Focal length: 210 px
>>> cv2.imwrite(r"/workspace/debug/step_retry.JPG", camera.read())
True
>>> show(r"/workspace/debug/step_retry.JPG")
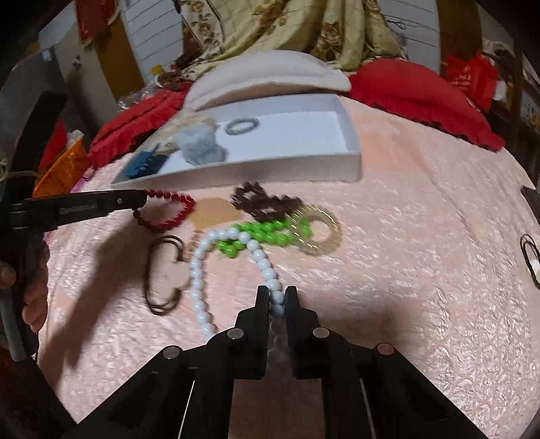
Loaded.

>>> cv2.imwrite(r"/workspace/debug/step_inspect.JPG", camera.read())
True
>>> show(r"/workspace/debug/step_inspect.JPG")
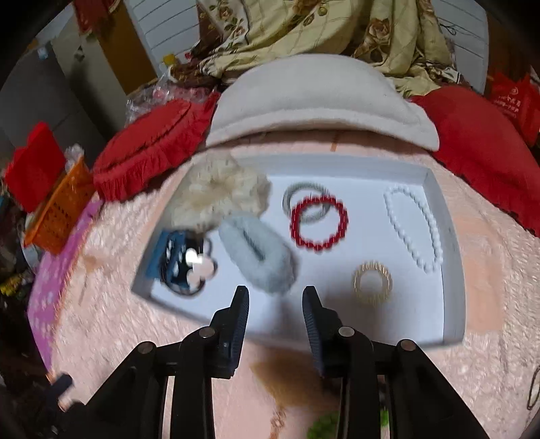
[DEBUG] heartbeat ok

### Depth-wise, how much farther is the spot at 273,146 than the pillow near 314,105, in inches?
Roughly 2.7 inches farther from the camera.

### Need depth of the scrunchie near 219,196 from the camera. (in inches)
Its depth is about 9.4 inches.

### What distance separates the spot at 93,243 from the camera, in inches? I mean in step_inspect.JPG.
Around 12.3 inches.

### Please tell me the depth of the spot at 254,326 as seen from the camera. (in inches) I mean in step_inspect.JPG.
It's roughly 7.1 inches from the lens.

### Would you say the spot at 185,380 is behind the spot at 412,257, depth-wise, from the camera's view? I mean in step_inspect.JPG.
No

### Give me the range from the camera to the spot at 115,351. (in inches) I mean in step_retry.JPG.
It's roughly 4.8 inches from the lens.

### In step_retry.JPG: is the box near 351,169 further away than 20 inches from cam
No

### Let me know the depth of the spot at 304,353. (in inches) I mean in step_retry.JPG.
2.8 inches, roughly.

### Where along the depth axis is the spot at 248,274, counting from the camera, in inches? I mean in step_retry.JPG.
5.9 inches from the camera.

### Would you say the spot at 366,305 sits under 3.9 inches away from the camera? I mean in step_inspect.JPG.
No

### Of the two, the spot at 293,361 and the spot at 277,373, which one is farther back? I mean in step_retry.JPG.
The spot at 277,373 lies farther out.

